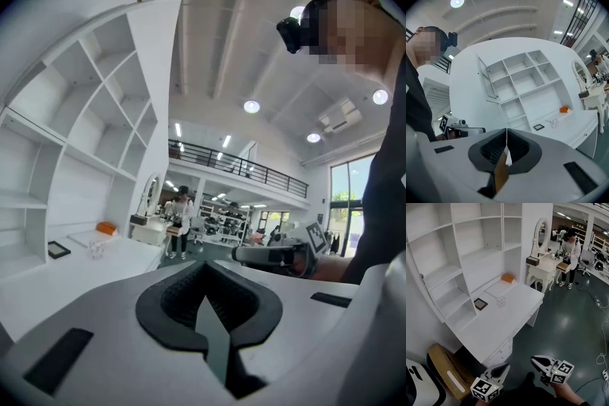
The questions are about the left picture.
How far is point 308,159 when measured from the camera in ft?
16.343

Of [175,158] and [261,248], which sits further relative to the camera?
[175,158]

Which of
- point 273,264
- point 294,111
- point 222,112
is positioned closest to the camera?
point 273,264

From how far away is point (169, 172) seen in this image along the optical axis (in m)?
4.775

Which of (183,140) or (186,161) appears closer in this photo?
(186,161)

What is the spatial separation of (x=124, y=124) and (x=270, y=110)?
6089 millimetres

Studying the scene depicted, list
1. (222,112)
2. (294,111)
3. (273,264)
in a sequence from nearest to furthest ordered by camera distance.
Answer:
(273,264) → (294,111) → (222,112)

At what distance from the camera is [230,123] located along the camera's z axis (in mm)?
4877

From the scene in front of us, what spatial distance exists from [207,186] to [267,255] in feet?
16.458

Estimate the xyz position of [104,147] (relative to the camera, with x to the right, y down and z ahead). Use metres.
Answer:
(-0.688, -0.389, 0.662)

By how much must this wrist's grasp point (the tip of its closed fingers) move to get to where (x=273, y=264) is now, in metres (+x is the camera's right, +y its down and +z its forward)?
(0.098, 0.038, 0.042)

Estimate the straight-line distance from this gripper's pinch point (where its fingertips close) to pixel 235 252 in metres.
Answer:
0.087

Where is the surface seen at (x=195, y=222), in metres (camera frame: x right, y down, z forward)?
(-0.271, 0.706, 4.302)

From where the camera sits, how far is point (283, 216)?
5912 mm

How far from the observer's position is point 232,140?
5276 mm

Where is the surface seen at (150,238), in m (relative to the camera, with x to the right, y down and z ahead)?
(-0.714, 0.480, 1.517)

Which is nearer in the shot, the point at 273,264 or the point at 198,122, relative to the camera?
the point at 273,264

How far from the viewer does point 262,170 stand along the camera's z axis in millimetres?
4840

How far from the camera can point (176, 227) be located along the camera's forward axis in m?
2.194

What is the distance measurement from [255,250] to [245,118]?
254.61 inches

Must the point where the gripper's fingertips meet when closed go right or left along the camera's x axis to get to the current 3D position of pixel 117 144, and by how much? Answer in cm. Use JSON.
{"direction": "left", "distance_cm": 59.1}

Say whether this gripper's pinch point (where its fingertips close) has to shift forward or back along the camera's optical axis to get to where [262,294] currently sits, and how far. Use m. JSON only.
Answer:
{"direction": "back", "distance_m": 0.059}

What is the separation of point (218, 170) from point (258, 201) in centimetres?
268.6

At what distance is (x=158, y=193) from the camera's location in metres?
2.371

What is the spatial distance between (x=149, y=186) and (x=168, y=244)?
53.05 inches

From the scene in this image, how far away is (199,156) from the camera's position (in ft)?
15.683

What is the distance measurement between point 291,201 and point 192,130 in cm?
552.8
